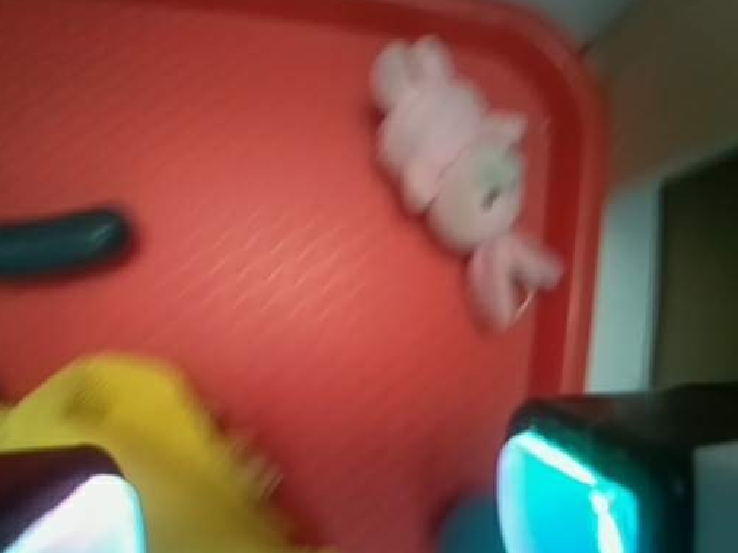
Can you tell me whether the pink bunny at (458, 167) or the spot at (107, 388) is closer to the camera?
The spot at (107, 388) is nearer the lens.

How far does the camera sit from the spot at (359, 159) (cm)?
I'd say 20.2cm.

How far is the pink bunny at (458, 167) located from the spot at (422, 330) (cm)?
Around 6.4cm.

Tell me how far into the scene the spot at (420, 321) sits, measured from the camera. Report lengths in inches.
Roughly 7.7in from the viewpoint.

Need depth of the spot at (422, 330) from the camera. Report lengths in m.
I'd estimate 0.195m.

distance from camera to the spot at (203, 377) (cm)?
Depth: 17.8cm.

